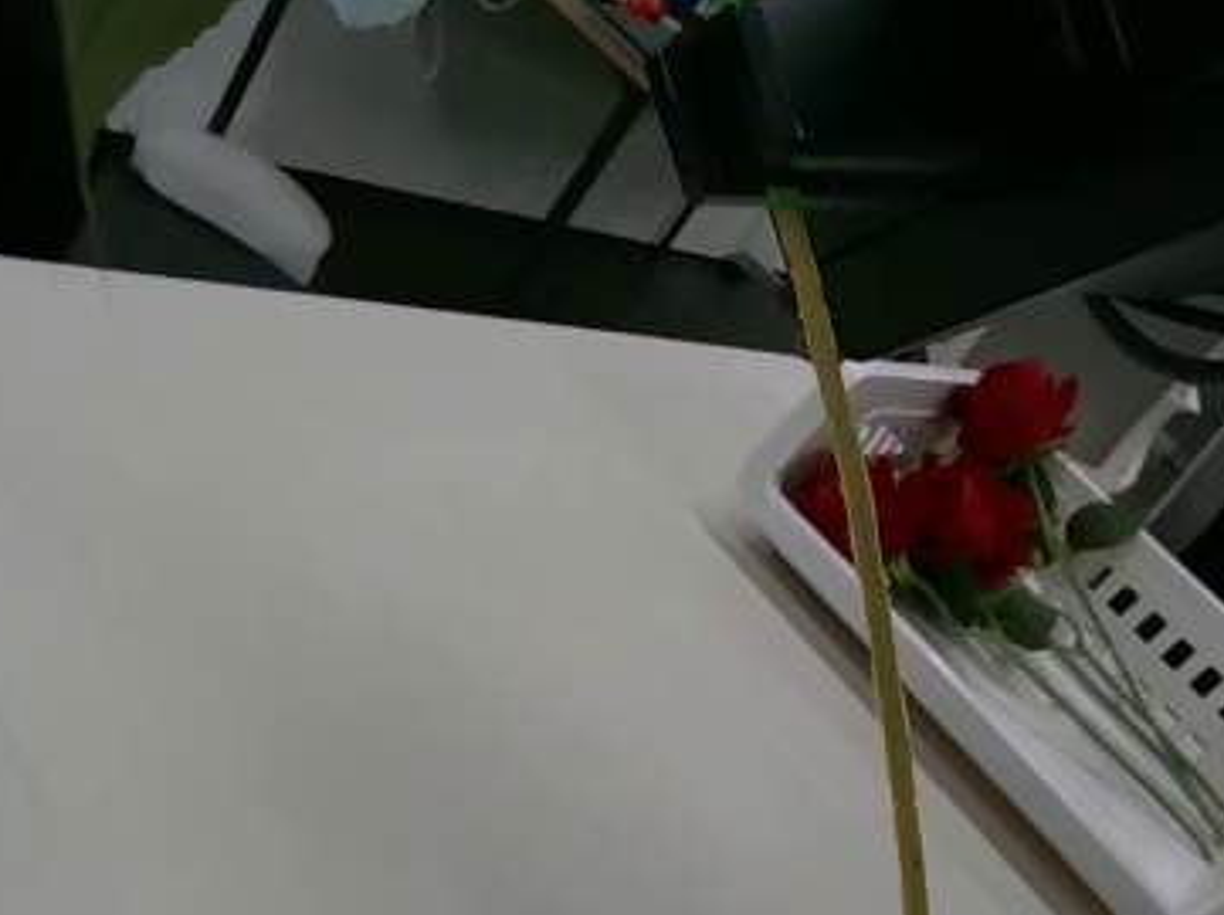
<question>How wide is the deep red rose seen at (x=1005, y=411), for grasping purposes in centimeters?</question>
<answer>about 8.1 centimeters</answer>
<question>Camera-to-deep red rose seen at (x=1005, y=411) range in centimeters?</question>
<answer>about 86.1 centimeters</answer>
